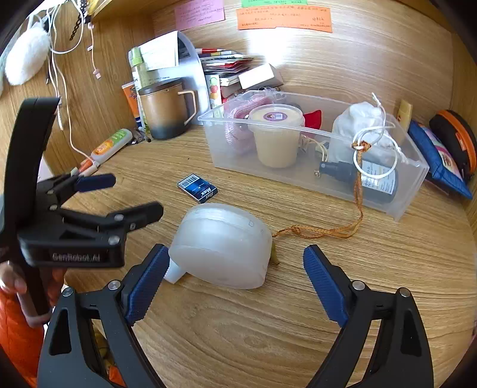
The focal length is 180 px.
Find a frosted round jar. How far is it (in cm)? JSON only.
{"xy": [221, 244], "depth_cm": 9.5}
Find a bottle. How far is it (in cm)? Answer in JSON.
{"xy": [381, 190], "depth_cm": 14.5}
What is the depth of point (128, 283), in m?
0.07
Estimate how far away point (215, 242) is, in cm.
9.6
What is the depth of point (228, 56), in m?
0.29
